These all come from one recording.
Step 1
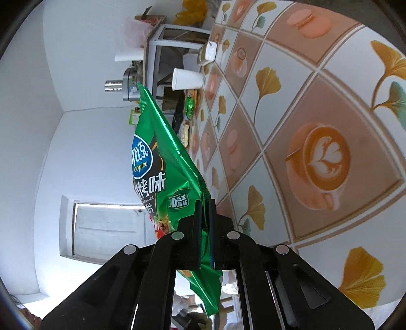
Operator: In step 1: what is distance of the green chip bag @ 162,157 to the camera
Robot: Around 13.8 cm.
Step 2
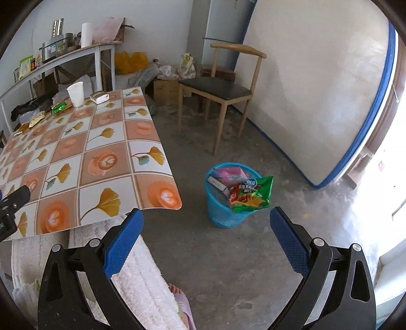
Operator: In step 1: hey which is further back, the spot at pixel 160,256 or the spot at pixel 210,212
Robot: The spot at pixel 210,212.
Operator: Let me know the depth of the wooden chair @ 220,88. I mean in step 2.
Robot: Around 85.6 cm.
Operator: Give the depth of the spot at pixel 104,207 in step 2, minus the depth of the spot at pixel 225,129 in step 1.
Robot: -8.5 cm.
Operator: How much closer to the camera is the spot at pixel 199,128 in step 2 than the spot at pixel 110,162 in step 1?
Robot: 83.1 cm.
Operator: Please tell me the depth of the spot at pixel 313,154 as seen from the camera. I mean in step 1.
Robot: Around 9.6 cm.
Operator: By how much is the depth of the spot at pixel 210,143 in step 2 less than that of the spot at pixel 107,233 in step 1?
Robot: 66.5 cm.
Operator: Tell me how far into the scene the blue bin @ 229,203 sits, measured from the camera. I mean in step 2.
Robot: Around 55.3 cm.
